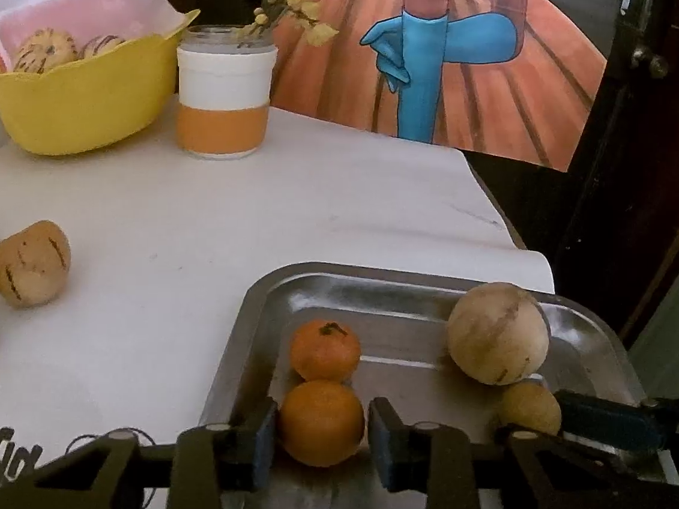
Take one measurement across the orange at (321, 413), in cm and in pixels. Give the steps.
Physical size ≈ 3.0 cm
Endpoints: (317, 466), (325, 380)
Size in the image = √((325 - 317)² + (466 - 380)²) = 86 px
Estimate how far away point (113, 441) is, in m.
0.093
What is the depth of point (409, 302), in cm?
23.1
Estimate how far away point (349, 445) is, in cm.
14.4
